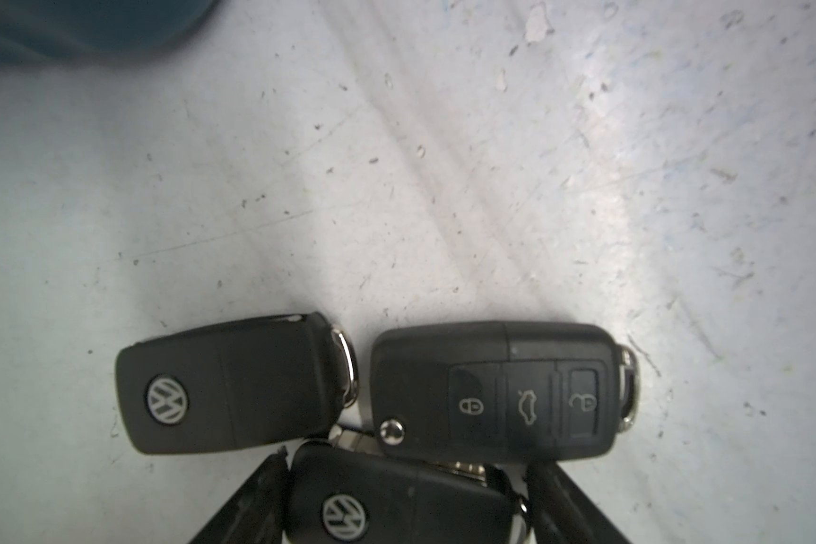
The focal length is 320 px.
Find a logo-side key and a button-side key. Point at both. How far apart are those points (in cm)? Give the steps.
Logo-side key: pixel (228, 393), depth ≈ 8.3 cm
Button-side key: pixel (497, 393), depth ≈ 7.7 cm
Difference in the image plane ≈ 6.9 cm
Depth difference = 8.3 − 7.7 = 0.6 cm
Total distance = √(difference in the image plane² + depth difference²) = √(6.9² + 0.6²) = 6.9 cm
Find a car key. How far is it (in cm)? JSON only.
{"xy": [400, 511], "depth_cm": 8.1}
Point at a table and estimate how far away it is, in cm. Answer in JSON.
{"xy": [424, 146], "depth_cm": 8.8}
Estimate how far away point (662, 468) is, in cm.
9.2
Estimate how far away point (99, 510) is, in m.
0.110
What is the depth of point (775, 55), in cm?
7.9
